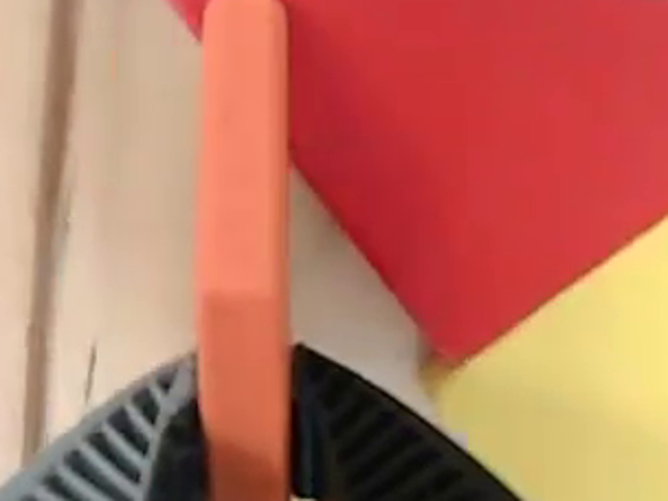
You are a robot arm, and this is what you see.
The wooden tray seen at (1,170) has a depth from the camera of 118 millimeters.
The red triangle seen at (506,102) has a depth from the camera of 122 millimeters.
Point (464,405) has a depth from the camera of 132 millimeters.
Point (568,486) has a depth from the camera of 137 millimeters.
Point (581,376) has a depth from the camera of 133 millimeters.
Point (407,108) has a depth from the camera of 121 millimeters.
